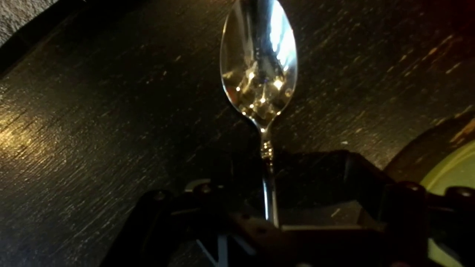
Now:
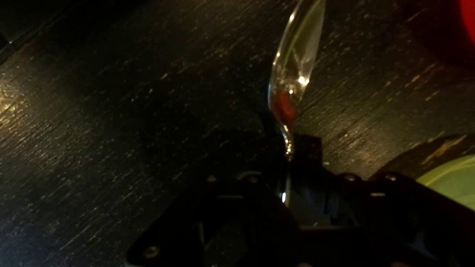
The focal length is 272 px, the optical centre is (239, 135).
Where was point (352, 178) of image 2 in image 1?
on the gripper
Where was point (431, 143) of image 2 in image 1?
[458, 119]
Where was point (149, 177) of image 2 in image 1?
[163, 159]
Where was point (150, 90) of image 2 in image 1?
[165, 72]
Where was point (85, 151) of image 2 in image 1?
[102, 134]
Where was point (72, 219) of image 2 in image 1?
[87, 204]
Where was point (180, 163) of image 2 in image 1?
[193, 145]
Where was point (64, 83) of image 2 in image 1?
[85, 68]
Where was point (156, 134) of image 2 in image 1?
[170, 115]
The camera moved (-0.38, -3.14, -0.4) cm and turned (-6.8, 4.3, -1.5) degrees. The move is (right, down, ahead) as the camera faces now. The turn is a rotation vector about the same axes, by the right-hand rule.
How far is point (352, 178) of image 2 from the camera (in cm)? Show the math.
In image 1: it moves with the camera, so can't triangulate
Depth ≈ 12.8 cm
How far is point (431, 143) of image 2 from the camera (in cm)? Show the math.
In image 1: (458, 119)
Lens distortion: small
With the camera's turn undone = (458, 119) rotated by (6.8, -4.3, 1.5) degrees = (429, 93)
Shift in y = 93 - 143 = -50 px
Pixels from centre = 93 - 135 = -42 px
Depth = (focal length · move down - pixels from centre · move ahead) / shift = (272 · (-3.14) - (-42) · (-0.4)) / (-50) = (-854.08 - 16.8) / (-50) = -870.88 / (-50) = 17.4 cm
